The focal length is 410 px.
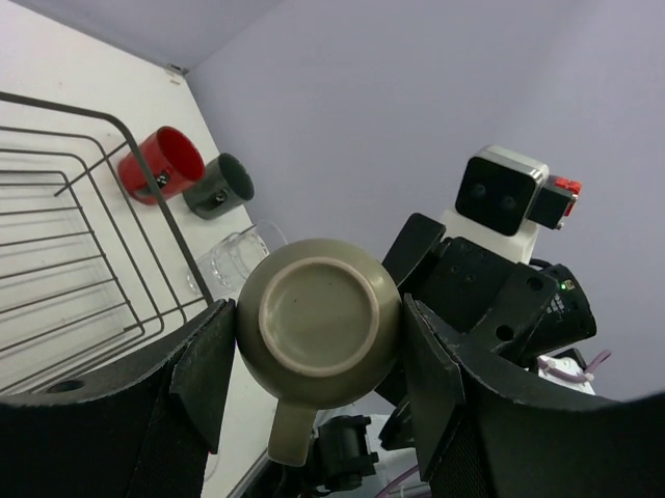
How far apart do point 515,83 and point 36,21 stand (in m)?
0.760

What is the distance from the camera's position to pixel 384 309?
0.465 feet

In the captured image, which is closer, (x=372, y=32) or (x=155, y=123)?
(x=155, y=123)

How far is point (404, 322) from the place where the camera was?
0.140 m

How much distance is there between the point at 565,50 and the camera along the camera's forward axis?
70.3 cm

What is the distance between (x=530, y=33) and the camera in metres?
0.716

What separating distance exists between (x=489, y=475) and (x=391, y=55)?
2.752 ft

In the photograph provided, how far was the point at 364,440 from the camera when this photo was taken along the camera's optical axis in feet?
1.793

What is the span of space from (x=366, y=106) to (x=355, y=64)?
8.6cm

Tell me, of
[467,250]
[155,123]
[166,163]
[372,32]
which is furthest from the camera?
[372,32]

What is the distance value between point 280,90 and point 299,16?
15.4 cm

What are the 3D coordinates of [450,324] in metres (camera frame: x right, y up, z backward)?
(0.058, -0.037, -0.209)

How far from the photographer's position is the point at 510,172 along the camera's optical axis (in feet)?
0.725

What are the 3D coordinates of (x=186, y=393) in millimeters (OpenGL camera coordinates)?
(-37, -34, -98)

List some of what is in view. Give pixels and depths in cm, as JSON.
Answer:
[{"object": "olive-tan cup", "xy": [317, 332], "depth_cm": 13.8}]

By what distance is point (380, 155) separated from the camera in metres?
0.814

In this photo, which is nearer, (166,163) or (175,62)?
(166,163)

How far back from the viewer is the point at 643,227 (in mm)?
700
